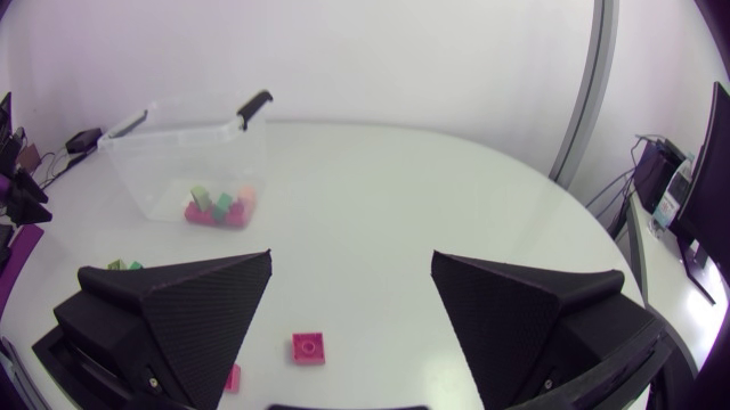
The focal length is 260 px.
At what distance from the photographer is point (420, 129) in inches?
28.98

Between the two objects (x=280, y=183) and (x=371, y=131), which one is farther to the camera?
(x=371, y=131)

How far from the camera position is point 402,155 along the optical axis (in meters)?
0.591

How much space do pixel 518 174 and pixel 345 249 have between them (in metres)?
0.482

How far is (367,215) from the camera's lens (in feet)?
1.389

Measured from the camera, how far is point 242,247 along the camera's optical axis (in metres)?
0.352

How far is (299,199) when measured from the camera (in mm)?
447

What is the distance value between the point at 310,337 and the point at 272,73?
0.656m

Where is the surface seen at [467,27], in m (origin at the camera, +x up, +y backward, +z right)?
(0.435, -0.539, 0.297)

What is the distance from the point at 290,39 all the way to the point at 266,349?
2.222ft

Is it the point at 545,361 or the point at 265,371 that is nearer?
the point at 545,361

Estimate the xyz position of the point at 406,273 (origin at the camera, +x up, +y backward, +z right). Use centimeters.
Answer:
(-11.0, -33.2, 7.0)

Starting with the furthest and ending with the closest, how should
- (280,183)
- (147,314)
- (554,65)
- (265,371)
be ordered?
(554,65) > (280,183) > (265,371) > (147,314)

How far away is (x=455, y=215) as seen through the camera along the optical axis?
43.0 cm

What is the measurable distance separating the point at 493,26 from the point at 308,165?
616 mm

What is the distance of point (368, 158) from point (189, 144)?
0.388 meters

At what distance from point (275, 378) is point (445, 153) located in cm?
58.5

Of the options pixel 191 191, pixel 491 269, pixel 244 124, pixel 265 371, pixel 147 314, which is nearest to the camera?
pixel 147 314

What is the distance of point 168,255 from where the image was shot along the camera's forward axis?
32.1cm

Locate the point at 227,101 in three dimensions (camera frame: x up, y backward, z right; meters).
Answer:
(0.159, -0.401, -0.225)

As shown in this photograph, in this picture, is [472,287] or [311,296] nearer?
[472,287]

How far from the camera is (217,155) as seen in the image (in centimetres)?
28.8

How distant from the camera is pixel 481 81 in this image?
0.630m
